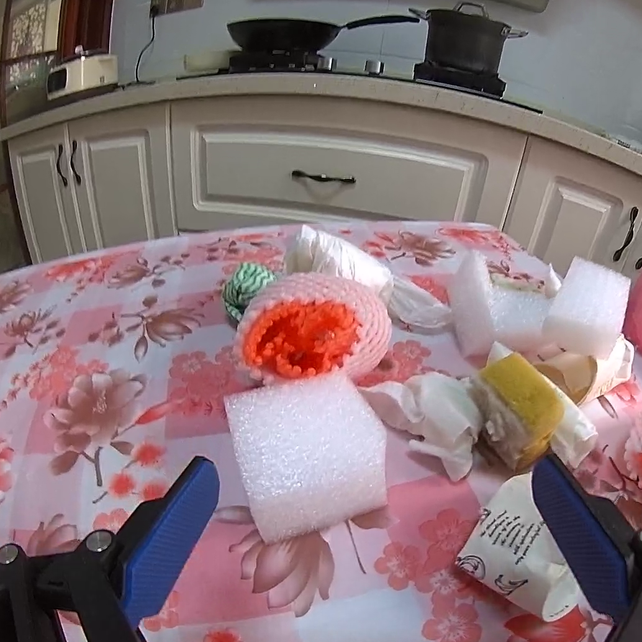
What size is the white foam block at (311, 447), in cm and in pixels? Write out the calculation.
Real size ~ 7.3 cm
Edge pixels: (295, 382), (331, 525)
Apparent size = sqrt((331 - 295)**2 + (525 - 382)**2) = 147 px
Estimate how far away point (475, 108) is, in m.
0.551
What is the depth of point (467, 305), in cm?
28.8
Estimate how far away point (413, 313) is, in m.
0.317
